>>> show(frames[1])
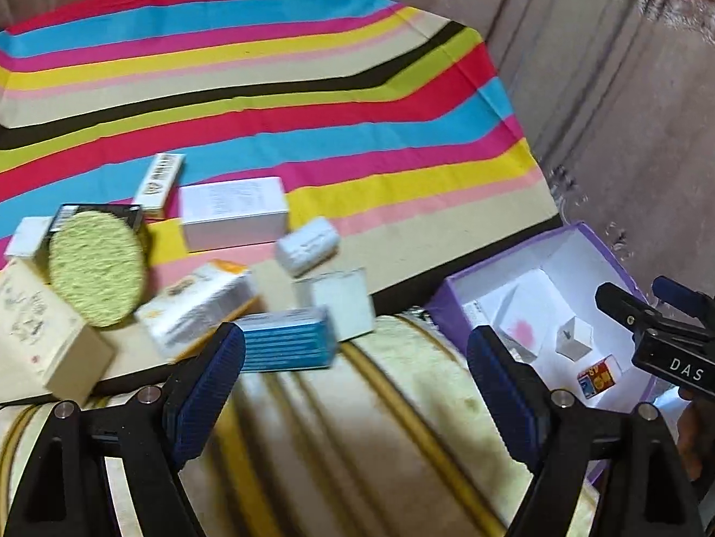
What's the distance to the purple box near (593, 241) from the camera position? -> 0.391 meters
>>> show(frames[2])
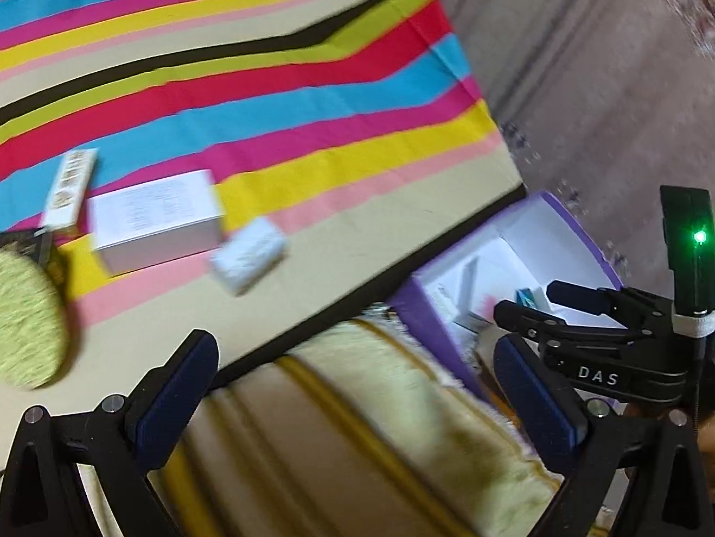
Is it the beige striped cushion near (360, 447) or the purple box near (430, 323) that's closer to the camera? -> the beige striped cushion
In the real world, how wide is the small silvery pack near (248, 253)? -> 0.030 meters
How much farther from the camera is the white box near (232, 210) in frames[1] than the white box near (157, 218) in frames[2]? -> 0.065 meters
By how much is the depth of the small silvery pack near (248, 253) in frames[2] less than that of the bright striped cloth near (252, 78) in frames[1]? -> 0.281 meters
